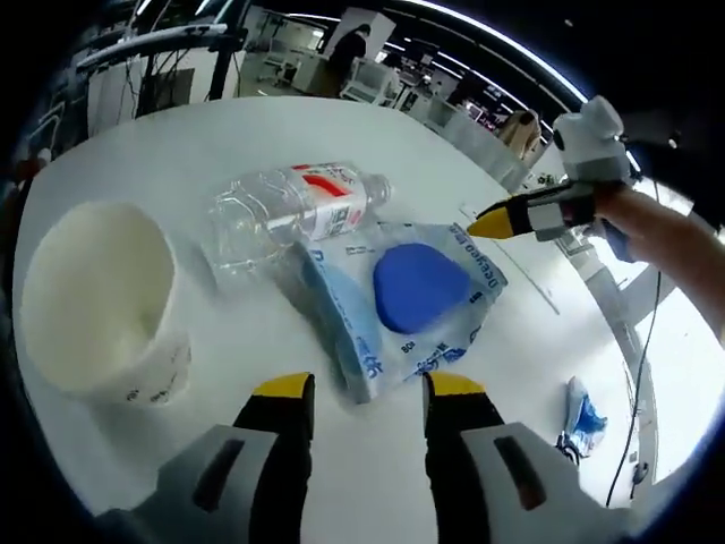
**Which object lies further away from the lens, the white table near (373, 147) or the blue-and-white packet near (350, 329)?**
The farther one is the white table.

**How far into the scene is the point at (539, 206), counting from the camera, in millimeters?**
Approximately 155 millimeters.

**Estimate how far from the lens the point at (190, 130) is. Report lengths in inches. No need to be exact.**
Somewhere near 8 inches.

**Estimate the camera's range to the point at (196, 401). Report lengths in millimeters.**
It's 83 millimeters away.

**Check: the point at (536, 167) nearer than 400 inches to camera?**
Yes

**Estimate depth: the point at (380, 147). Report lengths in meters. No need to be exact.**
0.40 meters or so.

